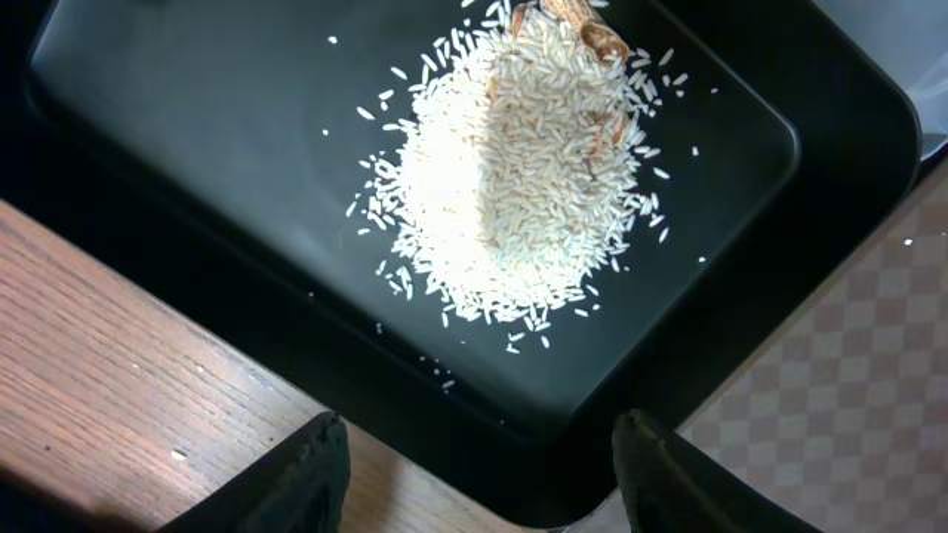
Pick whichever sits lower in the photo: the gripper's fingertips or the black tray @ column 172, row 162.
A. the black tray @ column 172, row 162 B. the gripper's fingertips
B
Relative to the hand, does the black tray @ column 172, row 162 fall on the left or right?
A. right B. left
B
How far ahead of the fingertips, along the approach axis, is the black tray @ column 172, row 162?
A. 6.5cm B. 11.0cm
B
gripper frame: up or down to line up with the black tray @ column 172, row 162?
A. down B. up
B
